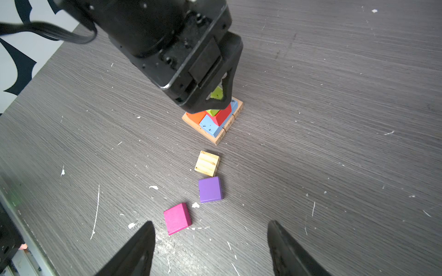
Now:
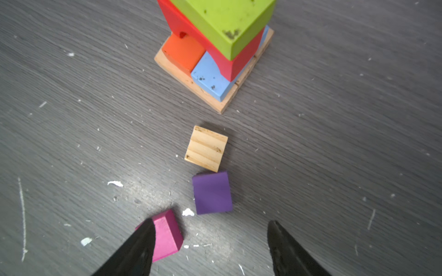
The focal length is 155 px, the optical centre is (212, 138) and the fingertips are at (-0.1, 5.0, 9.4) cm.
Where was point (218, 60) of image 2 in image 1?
[211, 117]
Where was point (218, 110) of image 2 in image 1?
[214, 142]
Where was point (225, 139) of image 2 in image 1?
[217, 157]
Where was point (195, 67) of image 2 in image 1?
[201, 120]
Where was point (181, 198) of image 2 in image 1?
[192, 196]
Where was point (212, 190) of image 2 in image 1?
[209, 187]
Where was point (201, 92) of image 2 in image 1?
[205, 133]
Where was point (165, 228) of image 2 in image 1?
[181, 213]
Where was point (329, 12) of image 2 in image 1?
[274, 91]
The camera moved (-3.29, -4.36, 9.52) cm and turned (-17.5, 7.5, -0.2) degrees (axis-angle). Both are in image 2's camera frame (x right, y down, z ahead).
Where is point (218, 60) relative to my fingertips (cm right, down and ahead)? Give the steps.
Match in image 1: (211, 117)
Lens distortion: small
Corrected for the turn = (211, 117) rotated by (17.5, -7.5, 0.2) degrees = (189, 64)
Parallax in x = 189 − 218 = -29 px
Pixels from centre = 189 − 212 = -23 px
Depth = (focal length × move right − pixels from centre × move ahead) ÷ parallax = (155 × (-3.29) − (-23) × 9.52) ÷ (-29) = (-509.95 − (-218.96)) ÷ (-29) = -290.99 ÷ (-29) = 10.0 cm
Right of the camera ≈ 0.4 cm
Down from the camera ≈ -4.7 cm
Offset = (right, down, depth) − fingertips = (0.4, -4.7, 10.0) − (-0.1, 5.0, 9.4) = (0.5, -9.7, 0.6) cm
Would closing now pinch that exact spot? no
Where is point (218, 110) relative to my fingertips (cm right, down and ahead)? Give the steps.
Match in image 1: (214, 142)
Lens distortion: small
Corrected for the turn = (214, 142) rotated by (17.5, -7.5, 0.2) degrees = (193, 93)
Parallax in x = 193 − 218 = -25 px
Pixels from centre = 193 − 212 = -19 px
Depth = (focal length × move right − pixels from centre × move ahead) ÷ parallax = (155 × (-3.29) − (-19) × 9.52) ÷ (-25) = (-509.95 − (-180.88)) ÷ (-25) = -329.07 ÷ (-25) = 13.2 cm
Right of the camera ≈ 0.5 cm
Down from the camera ≈ -2.2 cm
Offset = (right, down, depth) − fingertips = (0.5, -2.2, 13.2) − (-0.1, 5.0, 9.4) = (0.6, -7.2, 3.8) cm
Would closing now pinch that exact spot? no
